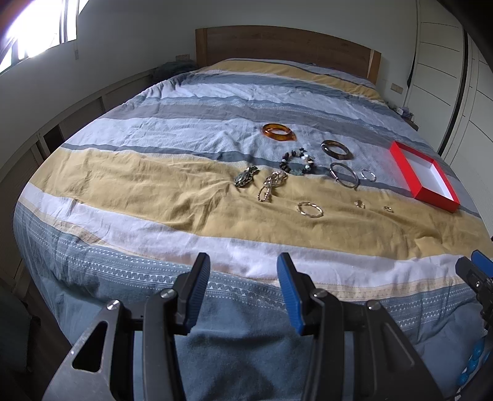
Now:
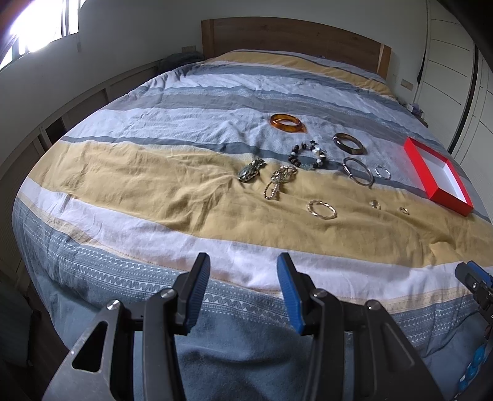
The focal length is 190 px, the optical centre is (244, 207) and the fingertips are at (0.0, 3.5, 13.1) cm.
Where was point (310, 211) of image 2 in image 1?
[299, 211]
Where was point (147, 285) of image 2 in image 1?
[157, 277]
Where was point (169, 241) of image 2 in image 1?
[175, 240]
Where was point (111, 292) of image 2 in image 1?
[123, 285]
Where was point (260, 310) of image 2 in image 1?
[257, 295]
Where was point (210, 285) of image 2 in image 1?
[213, 275]
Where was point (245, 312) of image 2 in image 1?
[244, 297]
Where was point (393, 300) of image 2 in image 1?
[378, 288]
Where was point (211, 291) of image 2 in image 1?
[214, 279]
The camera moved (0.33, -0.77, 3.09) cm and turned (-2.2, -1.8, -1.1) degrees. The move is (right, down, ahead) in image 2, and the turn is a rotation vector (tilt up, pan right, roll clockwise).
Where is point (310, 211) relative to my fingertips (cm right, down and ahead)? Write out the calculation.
Same point in image 1: (299, 211)
Lens distortion: small
Without the rotation = (299, 211) rotated by (2.2, 1.8, 1.1) degrees = (306, 205)
Parallax in y = 205 - 211 = -6 px, too small to triangulate
Depth by eye ≈ 23.2 cm
Right of the camera ≈ 8.5 cm
Down from the camera ≈ 0.5 cm
Offset = (right, down, depth) - fingertips = (8.5, 0.5, 23.2) - (0.0, 3.5, 13.1) = (8.5, -3.0, 10.1) cm
Is that point where the fingertips would close? no
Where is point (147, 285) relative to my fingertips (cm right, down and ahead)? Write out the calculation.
Same point in image 1: (157, 277)
Lens distortion: too large to triangulate
Depth by eye ≈ 14.7 cm
Right of the camera ≈ -8.8 cm
Down from the camera ≈ 7.1 cm
Offset = (right, down, depth) - fingertips = (-8.8, 7.1, 14.7) - (0.0, 3.5, 13.1) = (-8.8, 3.6, 1.6) cm
Is that point where the fingertips would close? no
